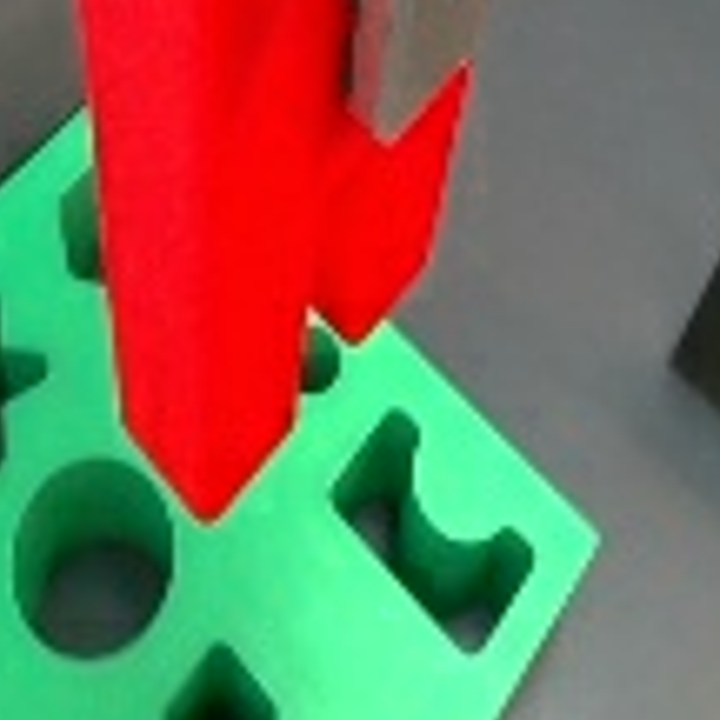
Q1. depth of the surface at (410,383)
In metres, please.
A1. 0.38

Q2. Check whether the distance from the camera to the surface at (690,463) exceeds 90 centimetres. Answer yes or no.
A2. No.

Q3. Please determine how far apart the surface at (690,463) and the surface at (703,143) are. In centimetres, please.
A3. 13

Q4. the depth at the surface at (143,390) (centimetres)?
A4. 18

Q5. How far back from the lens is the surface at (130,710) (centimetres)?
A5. 33

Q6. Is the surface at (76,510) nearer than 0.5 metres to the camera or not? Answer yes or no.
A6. Yes.

